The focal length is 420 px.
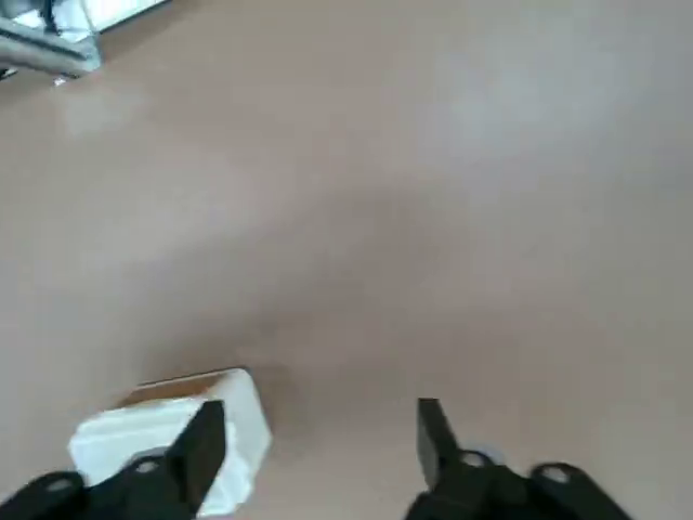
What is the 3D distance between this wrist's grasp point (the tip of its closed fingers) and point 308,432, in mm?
521

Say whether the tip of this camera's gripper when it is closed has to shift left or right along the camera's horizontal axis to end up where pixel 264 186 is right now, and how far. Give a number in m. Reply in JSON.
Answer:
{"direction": "left", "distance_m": 0.102}

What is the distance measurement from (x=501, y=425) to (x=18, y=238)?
765 millimetres

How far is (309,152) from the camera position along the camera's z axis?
0.540 metres

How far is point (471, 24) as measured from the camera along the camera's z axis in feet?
1.567

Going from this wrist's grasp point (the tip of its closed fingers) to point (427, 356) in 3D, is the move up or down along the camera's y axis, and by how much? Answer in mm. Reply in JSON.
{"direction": "down", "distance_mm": 76}

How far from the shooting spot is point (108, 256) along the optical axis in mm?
618

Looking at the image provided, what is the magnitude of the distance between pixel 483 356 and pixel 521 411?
95 millimetres

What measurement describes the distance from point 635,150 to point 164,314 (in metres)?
0.657

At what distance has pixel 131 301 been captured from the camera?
62.8 cm

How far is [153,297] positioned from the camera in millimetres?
621

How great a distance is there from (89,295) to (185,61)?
37.5 centimetres

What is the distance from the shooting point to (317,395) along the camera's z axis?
616mm

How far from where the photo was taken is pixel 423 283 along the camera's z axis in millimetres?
554

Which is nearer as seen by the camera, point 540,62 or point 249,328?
point 540,62

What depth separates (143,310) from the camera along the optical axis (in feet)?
2.062

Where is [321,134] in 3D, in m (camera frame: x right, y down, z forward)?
(-0.034, -0.161, 0.533)

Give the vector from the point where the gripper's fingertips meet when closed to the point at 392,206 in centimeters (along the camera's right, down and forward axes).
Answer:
(6.6, -12.6, 38.3)

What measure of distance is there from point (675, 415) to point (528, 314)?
230 millimetres

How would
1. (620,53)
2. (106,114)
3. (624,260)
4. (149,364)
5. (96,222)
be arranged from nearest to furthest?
(620,53) < (624,260) < (106,114) < (96,222) < (149,364)

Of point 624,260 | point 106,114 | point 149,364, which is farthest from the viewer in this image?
point 149,364

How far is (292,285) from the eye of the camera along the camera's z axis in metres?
0.584

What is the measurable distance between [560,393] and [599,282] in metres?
0.159

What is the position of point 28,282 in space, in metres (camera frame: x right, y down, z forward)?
(-0.498, 0.032, 0.649)

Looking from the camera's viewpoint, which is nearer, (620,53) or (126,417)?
(620,53)

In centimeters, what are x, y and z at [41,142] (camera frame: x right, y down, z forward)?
(-43.8, -17.1, 59.5)

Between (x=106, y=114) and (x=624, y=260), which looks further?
(x=106, y=114)
